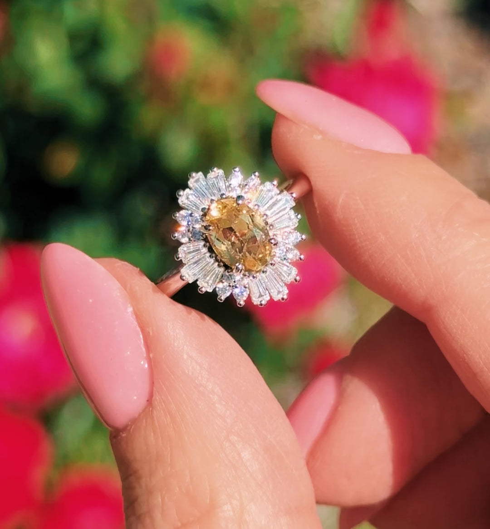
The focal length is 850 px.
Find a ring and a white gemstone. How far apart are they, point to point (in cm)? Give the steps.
Ring: pixel (236, 238), depth ≈ 9.4 cm
White gemstone: pixel (274, 284), depth ≈ 9.5 cm
Difference across the image ≈ 0.7 cm
Depth difference = 9.5 − 9.4 = 0.1 cm
Straight-line distance = √(difference across the image² + depth difference²) = √(0.7² + 0.1²) = 0.7 cm
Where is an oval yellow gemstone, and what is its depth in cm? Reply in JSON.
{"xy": [238, 235], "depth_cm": 9.4}
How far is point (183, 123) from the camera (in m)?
0.12
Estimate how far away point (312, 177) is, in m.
0.10
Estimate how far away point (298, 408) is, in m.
0.12
